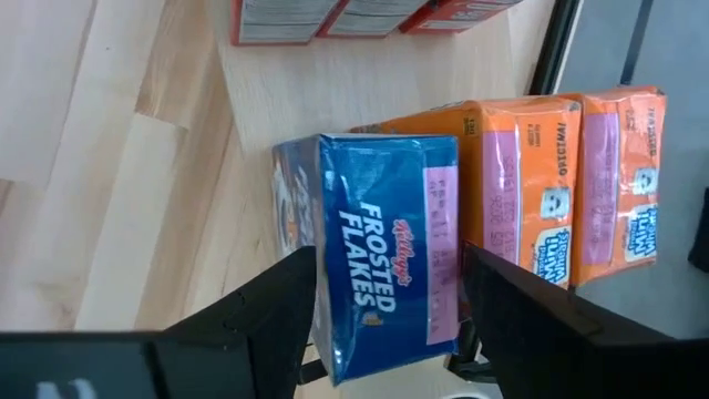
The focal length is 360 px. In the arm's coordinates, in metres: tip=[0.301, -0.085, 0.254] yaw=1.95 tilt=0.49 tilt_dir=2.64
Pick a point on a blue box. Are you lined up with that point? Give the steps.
Blue box: pixel (366, 186)
Going straight down, the gripper lands at: (390, 262)
Gap right in the image: about -0.013 m
Gap up in the image: about 0.024 m
Image right, in the arm's axes = (cos(yaw), sin(yaw)) = (cos(1.95), sin(1.95)) = (-0.370, 0.929)
Image up, in the arm's axes = (-sin(yaw), cos(yaw)) = (-0.929, -0.370)
Move = gap right * image right + gap up * image up = -0.013 * (-0.370, 0.929) + 0.024 * (-0.929, -0.370) = (-0.017, -0.021) m
Target = tip + move = (0.301, -0.085) + (-0.017, -0.021) = (0.284, -0.106) m
Length of the move = sqrt((-0.017)^2 + (-0.021)^2) = 0.027 m
Lined up (within 0.02 m)? 0.027 >= 0.02, so no
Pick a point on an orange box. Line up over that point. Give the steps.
Orange box: pixel (614, 245)
Going straight down, the gripper lands at: (390, 262)
Gap right in the image: about 0.075 m
Gap up in the image: about 0.004 m
Image right, in the arm's axes = (cos(yaw), sin(yaw)) = (cos(1.95), sin(1.95)) = (-0.370, 0.929)
Image up, in the arm's axes = (-sin(yaw), cos(yaw)) = (-0.929, -0.370)
Move = gap right * image right + gap up * image up = 0.075 * (-0.370, 0.929) + 0.004 * (-0.929, -0.370) = (-0.031, 0.068) m
Target = tip + move = (0.301, -0.085) + (-0.031, 0.068) = (0.270, -0.017) m
Length of the move = sqrt((-0.031)^2 + 0.068^2) = 0.075 m
Lined up to begin with (within 0.02 m)? 0.075 >= 0.02, so no
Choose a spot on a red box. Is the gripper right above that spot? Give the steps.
Red box: pixel (461, 17)
Going straight down, the gripper lands at: (390, 262)
Gap right in the image: about 0.078 m
Gap up in the image: about 0.115 m
Image right, in the arm's axes = (cos(yaw), sin(yaw)) = (cos(1.95), sin(1.95)) = (-0.370, 0.929)
Image up, in the arm's axes = (-sin(yaw), cos(yaw)) = (-0.929, -0.370)
Move = gap right * image right + gap up * image up = 0.078 * (-0.370, 0.929) + 0.115 * (-0.929, -0.370) = (-0.136, 0.030) m
Target = tip + move = (0.301, -0.085) + (-0.136, 0.030) = (0.165, -0.055) m
Length of the move = sqrt((-0.136)^2 + 0.030^2) = 0.139 m
Lined up (within 0.02 m)? 0.139 >= 0.02, so no
